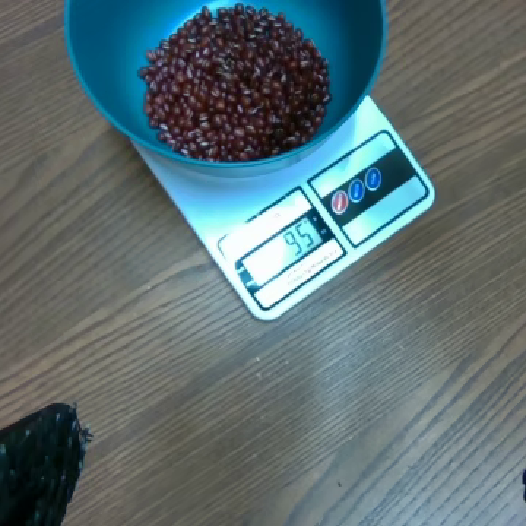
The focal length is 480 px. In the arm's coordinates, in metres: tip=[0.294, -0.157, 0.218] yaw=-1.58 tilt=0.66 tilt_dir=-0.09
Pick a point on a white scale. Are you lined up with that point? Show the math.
White scale: at (288, 224)
Spot straight below the gripper: (288, 383)
Gap right in the image: about -0.003 m
Gap up in the image: about 0.103 m
Image right, in the arm's axes = (cos(yaw), sin(yaw)) = (cos(-1.58), sin(-1.58)) = (-0.009, -1.000)
Image up, in the arm's axes = (-sin(yaw), cos(yaw)) = (1.000, -0.009)
Move = gap right * image right + gap up * image up = -0.003 * (-0.009, -1.000) + 0.103 * (1.000, -0.009) = (0.103, 0.002) m
Goal = tip + move = (0.294, -0.157) + (0.103, 0.002) = (0.397, -0.155) m
Length of the move = sqrt(0.103^2 + 0.002^2) = 0.103 m
Lined up (within 0.02 m)? 0.103 >= 0.02, so no
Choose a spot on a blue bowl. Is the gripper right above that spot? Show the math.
Blue bowl: at (116, 28)
Spot straight below the gripper: (288, 383)
Gap right in the image: about -0.108 m
Gap up in the image: about 0.204 m
Image right, in the arm's axes = (cos(yaw), sin(yaw)) = (cos(-1.58), sin(-1.58)) = (-0.009, -1.000)
Image up, in the arm's axes = (-sin(yaw), cos(yaw)) = (1.000, -0.009)
Move = gap right * image right + gap up * image up = -0.108 * (-0.009, -1.000) + 0.204 * (1.000, -0.009) = (0.205, 0.106) m
Goal = tip + move = (0.294, -0.157) + (0.205, 0.106) = (0.499, -0.051) m
Length of the move = sqrt(0.205^2 + 0.106^2) = 0.231 m
Lined up (within 0.02 m)? 0.231 >= 0.02, so no
